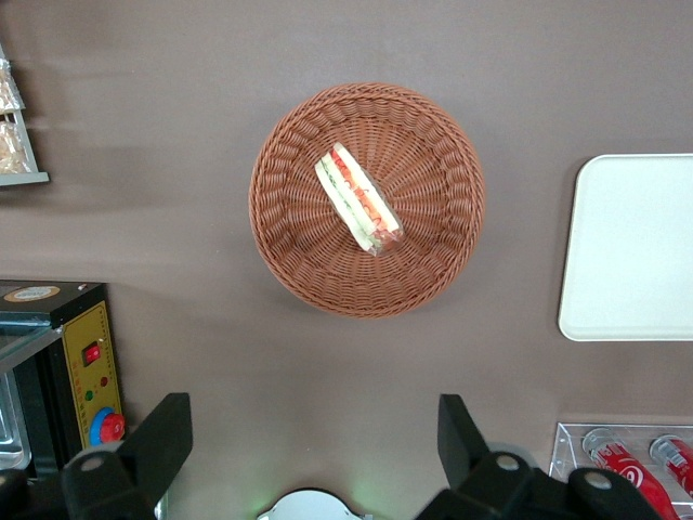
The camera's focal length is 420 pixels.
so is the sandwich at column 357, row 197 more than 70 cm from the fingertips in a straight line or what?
nope
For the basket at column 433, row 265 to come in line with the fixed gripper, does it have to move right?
nope
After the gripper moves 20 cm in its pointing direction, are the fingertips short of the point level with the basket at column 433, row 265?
yep
